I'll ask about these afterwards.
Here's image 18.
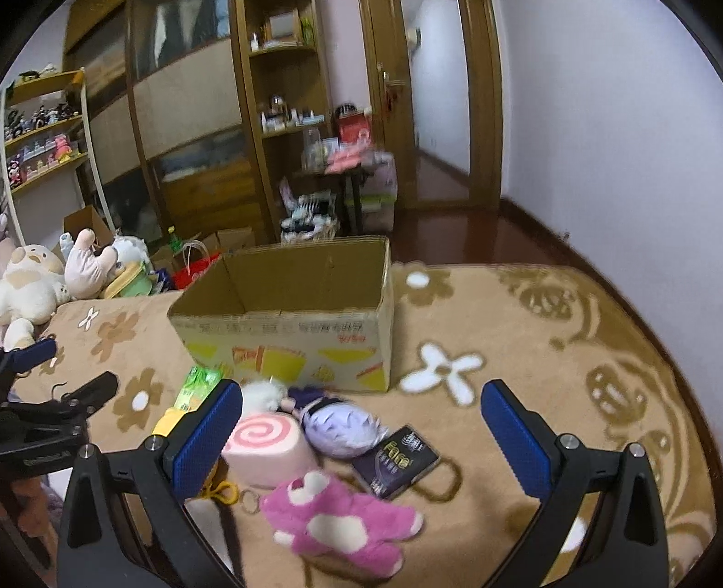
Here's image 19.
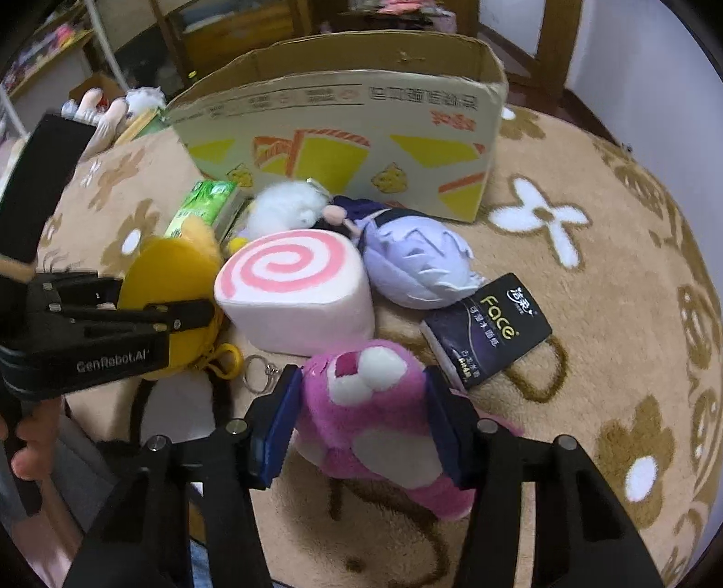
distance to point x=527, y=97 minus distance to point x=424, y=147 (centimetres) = 102.6
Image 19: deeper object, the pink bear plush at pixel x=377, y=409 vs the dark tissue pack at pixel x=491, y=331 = dark tissue pack
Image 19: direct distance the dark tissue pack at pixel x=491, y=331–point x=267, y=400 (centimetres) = 11.0
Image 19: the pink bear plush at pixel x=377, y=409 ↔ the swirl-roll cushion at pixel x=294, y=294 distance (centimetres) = 5.8
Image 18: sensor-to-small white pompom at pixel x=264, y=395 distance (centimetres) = 24.5
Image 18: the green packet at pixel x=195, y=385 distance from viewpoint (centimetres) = 27.9
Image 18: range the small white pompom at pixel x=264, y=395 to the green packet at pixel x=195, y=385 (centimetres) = 10.9
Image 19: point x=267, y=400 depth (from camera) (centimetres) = 9.0
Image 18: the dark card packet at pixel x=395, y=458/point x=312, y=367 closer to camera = dark card packet at pixel x=395, y=458
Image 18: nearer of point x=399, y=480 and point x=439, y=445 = point x=399, y=480
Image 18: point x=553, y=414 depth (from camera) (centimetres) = 22.2
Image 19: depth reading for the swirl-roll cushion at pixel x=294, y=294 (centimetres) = 11.7
